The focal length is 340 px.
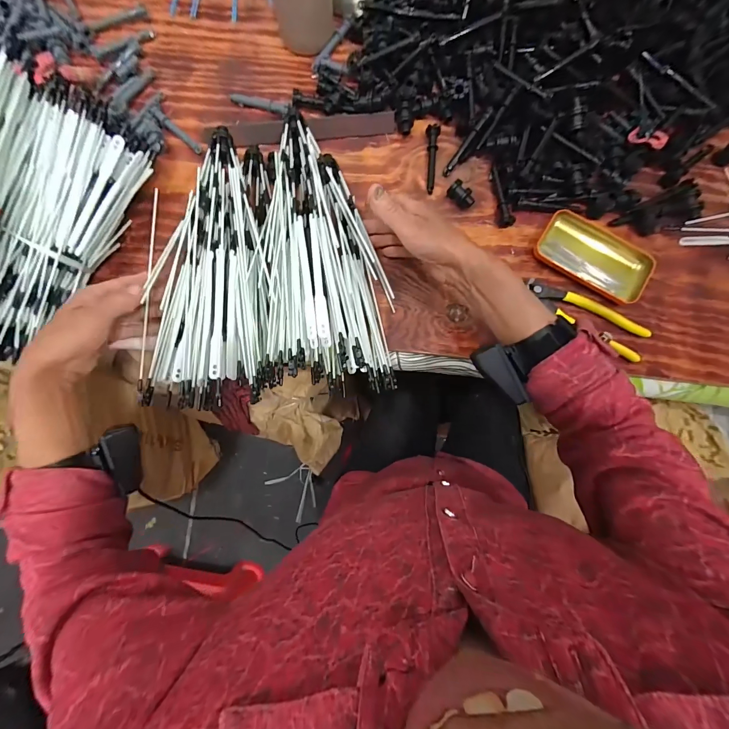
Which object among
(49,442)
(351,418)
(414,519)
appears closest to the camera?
(414,519)

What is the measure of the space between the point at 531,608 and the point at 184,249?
453 millimetres

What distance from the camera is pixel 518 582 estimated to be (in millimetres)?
211

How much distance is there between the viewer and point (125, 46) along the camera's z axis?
484 mm

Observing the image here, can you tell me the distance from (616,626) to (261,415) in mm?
833

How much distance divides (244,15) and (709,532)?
2.747 feet

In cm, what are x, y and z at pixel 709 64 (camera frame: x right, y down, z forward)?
(49.5, -43.2, 48.1)

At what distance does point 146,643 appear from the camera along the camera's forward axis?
0.774 feet

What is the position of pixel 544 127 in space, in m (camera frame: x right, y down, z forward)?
(0.246, -0.326, 0.457)

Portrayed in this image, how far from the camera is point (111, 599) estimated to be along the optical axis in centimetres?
26.8

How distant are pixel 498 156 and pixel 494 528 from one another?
47.8 cm

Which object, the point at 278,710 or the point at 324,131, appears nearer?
the point at 278,710

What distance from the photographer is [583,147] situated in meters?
0.457

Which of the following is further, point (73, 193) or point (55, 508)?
point (73, 193)

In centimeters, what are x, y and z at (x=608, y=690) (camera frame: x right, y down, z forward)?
(9.8, 13.1, 14.2)

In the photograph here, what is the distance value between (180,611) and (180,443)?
90.0 centimetres

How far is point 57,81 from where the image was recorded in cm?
35.0

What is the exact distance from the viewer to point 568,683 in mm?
150

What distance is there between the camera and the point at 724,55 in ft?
1.633

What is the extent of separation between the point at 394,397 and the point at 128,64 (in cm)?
66.9

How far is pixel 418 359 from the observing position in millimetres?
463

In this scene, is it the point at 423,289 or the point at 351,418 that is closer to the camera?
the point at 423,289

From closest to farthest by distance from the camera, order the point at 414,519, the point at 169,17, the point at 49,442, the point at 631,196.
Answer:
the point at 414,519, the point at 49,442, the point at 631,196, the point at 169,17
